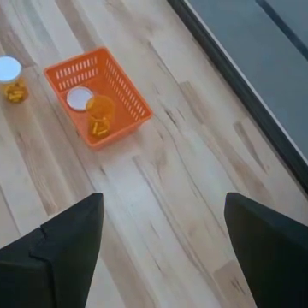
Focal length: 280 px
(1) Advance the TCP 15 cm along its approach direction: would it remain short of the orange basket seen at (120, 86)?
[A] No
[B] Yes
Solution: [B] Yes
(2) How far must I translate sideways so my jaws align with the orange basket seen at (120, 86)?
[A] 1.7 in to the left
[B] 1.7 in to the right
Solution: [A] 1.7 in to the left
